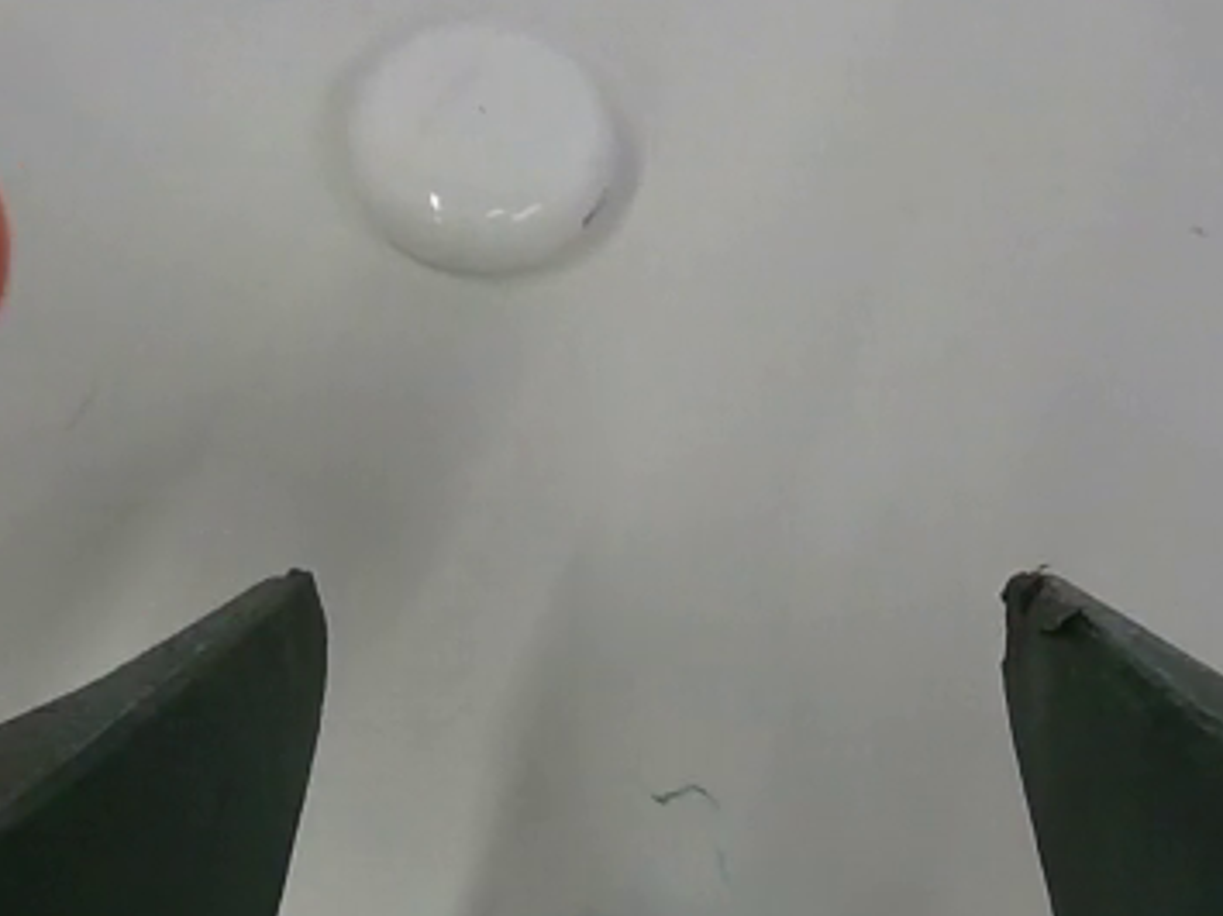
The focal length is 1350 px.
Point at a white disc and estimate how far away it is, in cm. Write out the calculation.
Location: (484, 132)
Edges: (349, 149), (621, 149)
Apparent size = 621 - 349 = 272 px
Physical size ~ 4.8 cm
Depth = focal length * physical size / apparent size = 1350 * 4.8 / 272 = 23.8 cm
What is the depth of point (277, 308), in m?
0.241
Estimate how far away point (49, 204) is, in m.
0.242
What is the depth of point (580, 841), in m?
0.216
